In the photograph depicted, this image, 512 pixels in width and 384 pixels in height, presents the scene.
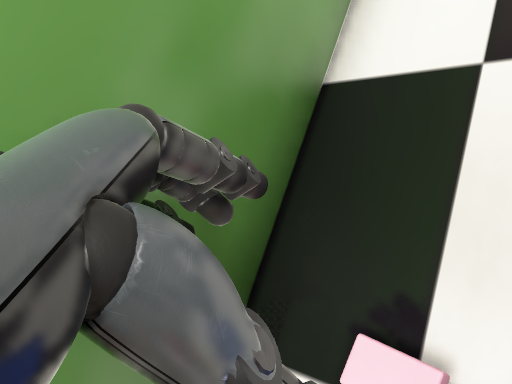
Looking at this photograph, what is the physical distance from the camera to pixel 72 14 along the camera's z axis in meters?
0.210

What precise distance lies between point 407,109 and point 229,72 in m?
0.134

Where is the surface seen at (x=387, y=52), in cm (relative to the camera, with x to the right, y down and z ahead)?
(10.9, -11.5, 35.6)

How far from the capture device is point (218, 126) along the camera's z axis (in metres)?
0.287

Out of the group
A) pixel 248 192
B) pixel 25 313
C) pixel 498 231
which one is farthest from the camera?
pixel 498 231

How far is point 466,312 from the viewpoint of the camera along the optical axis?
235mm

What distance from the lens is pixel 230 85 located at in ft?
0.963

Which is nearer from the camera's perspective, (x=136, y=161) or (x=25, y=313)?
(x=25, y=313)

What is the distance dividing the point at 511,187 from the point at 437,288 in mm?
73

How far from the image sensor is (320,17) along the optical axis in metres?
0.370

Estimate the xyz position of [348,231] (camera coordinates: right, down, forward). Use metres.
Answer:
(0.064, 0.028, 0.301)

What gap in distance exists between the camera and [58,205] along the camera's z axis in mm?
76

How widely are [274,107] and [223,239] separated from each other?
0.358ft

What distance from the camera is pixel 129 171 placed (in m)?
0.103

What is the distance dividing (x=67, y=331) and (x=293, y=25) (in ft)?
1.047

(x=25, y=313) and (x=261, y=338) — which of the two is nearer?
(x=25, y=313)

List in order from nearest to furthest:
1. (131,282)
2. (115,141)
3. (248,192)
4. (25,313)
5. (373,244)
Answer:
(25,313) → (131,282) → (115,141) → (248,192) → (373,244)

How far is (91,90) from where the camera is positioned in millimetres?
219

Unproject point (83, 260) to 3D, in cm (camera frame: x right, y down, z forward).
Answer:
(-3.0, 1.2, 7.6)

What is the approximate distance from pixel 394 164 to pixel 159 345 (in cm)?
25.1

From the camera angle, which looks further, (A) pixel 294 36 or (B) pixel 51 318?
(A) pixel 294 36

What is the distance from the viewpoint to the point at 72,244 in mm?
74

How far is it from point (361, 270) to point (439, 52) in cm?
17.6
